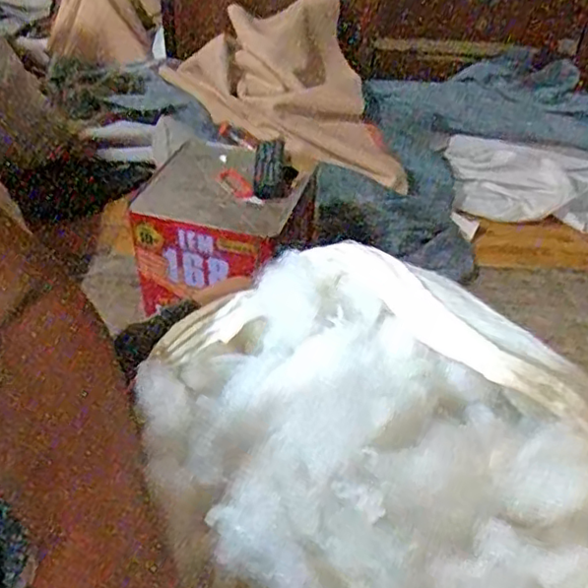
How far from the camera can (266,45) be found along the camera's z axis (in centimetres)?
116.5

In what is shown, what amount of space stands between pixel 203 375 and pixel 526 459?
174 mm

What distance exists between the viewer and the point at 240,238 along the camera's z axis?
2.715 ft

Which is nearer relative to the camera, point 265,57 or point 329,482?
point 329,482

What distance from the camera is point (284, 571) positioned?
0.738 feet

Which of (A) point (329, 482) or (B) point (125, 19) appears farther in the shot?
(B) point (125, 19)

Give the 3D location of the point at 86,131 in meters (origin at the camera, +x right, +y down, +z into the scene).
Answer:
(-0.442, -0.345, 1.344)

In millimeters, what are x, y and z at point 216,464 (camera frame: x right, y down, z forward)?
(-34, 75, 283)

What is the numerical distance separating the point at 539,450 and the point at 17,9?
5.438 ft

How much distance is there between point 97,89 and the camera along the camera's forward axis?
135.8cm

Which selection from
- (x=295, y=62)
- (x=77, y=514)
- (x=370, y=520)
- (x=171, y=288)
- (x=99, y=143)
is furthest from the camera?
(x=99, y=143)

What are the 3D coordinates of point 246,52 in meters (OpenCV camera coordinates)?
(-0.088, -0.447, 1.171)

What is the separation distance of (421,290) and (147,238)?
0.66 meters

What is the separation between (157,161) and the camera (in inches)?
50.92

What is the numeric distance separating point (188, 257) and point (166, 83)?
0.55 metres

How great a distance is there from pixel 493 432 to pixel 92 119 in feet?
4.20

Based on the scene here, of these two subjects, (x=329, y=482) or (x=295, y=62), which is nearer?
(x=329, y=482)

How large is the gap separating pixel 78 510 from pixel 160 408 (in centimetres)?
7.2

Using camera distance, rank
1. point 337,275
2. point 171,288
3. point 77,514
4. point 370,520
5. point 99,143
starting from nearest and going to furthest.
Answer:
point 370,520 → point 337,275 → point 77,514 → point 171,288 → point 99,143

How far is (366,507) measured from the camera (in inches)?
9.21

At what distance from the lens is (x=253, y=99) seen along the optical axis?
3.832 ft

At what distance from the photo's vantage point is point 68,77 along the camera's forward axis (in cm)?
138.6

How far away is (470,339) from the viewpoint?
282 mm
